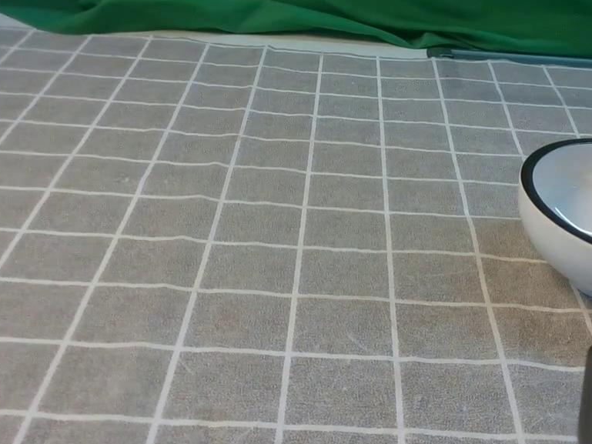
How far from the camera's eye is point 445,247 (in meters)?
0.374

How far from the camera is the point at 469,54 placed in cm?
60.7

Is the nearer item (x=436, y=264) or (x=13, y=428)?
(x=13, y=428)

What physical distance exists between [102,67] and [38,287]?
263 millimetres

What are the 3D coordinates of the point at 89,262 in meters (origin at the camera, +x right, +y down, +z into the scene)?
(-0.102, 0.020, 0.361)

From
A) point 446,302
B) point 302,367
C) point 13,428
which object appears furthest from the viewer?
point 446,302

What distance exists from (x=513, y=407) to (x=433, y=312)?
6.4cm

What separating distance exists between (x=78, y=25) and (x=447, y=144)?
335 millimetres

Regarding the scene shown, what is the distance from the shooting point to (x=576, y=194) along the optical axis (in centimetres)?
36.5

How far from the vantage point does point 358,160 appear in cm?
45.1

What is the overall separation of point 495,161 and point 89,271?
0.860 feet

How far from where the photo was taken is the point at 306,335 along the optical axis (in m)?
0.319

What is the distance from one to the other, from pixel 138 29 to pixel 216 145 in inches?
8.29

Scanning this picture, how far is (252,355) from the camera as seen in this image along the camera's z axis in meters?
0.308

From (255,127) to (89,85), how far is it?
13.6 centimetres

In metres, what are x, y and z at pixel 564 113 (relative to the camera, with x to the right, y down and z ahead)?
(0.206, -0.084, 0.518)

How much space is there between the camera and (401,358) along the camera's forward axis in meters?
0.307

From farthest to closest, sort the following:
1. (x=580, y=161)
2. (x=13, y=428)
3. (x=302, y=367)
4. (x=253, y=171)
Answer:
(x=253, y=171) → (x=580, y=161) → (x=302, y=367) → (x=13, y=428)

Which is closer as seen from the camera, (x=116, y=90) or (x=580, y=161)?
(x=580, y=161)

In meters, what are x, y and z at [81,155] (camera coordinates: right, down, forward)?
(-0.131, -0.041, 0.447)

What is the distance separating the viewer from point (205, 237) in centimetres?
37.9

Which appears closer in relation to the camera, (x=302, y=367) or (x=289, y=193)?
(x=302, y=367)

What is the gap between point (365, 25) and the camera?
621 mm
